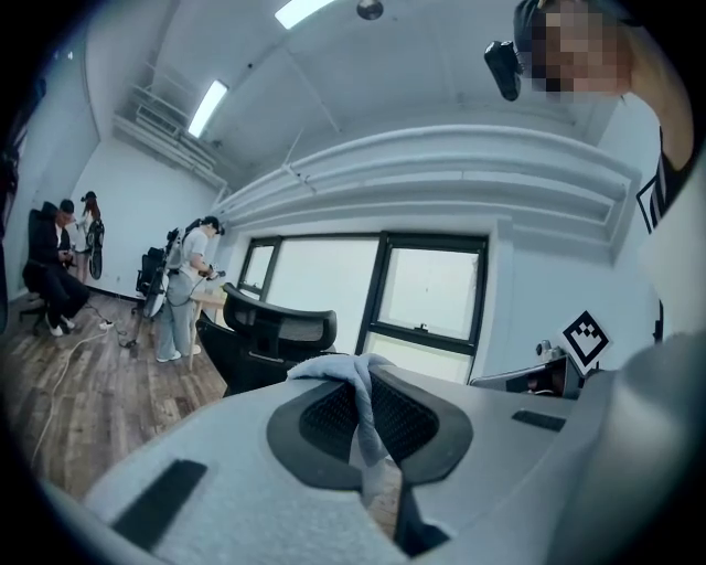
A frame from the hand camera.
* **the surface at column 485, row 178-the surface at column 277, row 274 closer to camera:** the surface at column 485, row 178
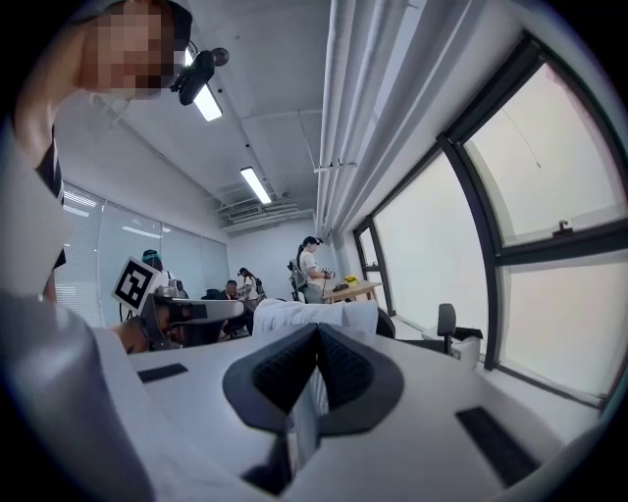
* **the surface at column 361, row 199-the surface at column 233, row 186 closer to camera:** the surface at column 361, row 199
